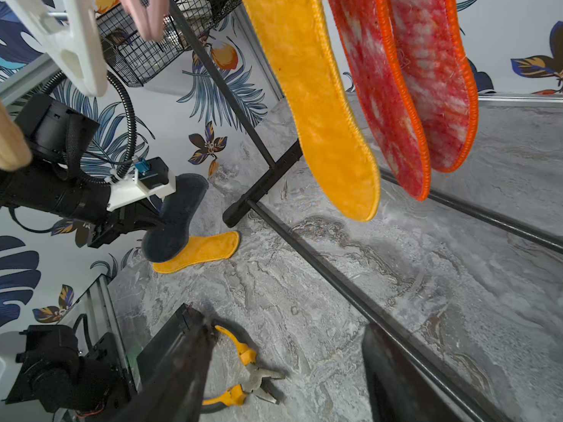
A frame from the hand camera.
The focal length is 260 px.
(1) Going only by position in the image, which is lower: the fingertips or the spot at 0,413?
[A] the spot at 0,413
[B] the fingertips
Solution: [A]
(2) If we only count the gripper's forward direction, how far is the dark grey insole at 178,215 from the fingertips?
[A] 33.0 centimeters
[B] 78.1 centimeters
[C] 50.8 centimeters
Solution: [A]
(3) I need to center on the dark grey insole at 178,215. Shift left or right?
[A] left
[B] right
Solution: [A]
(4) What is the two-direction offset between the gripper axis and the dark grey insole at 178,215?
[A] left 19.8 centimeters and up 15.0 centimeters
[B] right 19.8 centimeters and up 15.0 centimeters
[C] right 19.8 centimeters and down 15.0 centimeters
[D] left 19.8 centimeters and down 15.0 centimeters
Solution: [D]
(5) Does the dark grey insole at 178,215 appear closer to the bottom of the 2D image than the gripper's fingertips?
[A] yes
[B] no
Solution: [B]
